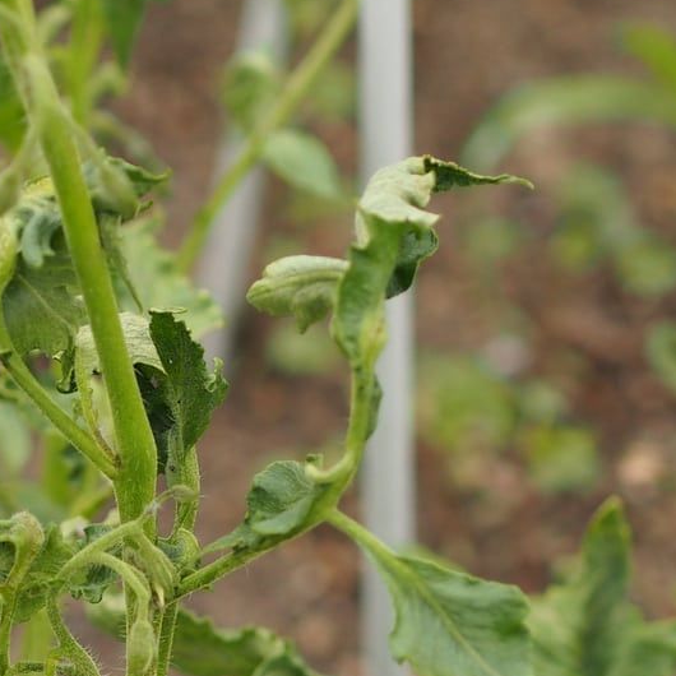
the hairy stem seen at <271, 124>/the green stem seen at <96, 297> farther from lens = The hairy stem
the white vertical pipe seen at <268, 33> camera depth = 35.3 inches
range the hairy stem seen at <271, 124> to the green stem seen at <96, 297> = 8.3 inches
